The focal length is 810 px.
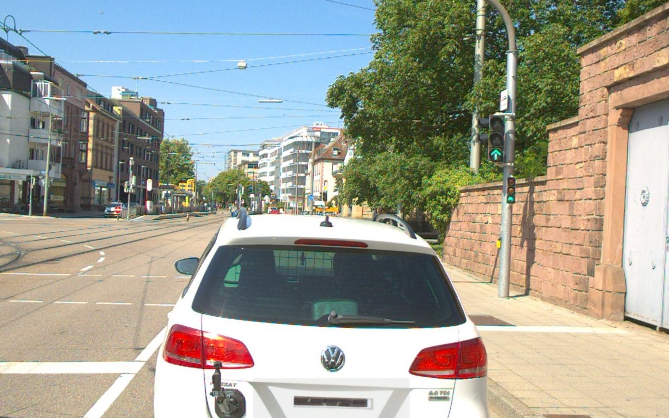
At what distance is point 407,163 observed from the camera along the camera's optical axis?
129ft

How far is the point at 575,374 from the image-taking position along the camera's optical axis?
7.33 m

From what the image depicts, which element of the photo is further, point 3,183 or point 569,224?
point 3,183

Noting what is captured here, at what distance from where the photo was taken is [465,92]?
87.1ft

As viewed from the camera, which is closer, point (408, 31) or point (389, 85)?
point (389, 85)

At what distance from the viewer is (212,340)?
14.2ft

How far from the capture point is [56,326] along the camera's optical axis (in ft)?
31.4

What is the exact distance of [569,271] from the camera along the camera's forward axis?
13291mm

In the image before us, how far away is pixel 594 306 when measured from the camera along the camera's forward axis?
39.4 ft

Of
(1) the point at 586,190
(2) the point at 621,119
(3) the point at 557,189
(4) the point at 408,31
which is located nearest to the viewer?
(2) the point at 621,119

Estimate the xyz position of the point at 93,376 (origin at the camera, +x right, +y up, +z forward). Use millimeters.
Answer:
(-2069, -1366, 6870)

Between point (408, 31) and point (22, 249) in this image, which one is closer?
point (22, 249)

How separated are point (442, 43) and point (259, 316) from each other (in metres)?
22.3

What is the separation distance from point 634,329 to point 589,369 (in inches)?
133

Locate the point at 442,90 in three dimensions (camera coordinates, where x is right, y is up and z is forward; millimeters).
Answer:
(3404, 3589, 25824)

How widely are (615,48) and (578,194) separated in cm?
230

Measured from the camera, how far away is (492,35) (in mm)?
29274

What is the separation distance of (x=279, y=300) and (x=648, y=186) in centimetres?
872

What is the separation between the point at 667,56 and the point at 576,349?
150 inches

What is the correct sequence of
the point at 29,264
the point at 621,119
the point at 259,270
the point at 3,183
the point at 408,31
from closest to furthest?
the point at 259,270
the point at 621,119
the point at 29,264
the point at 408,31
the point at 3,183

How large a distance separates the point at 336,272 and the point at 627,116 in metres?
9.08

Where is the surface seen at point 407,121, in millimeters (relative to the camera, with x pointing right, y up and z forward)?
(2600, 2970, 29001)

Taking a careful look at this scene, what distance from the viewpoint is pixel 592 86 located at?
12.5m
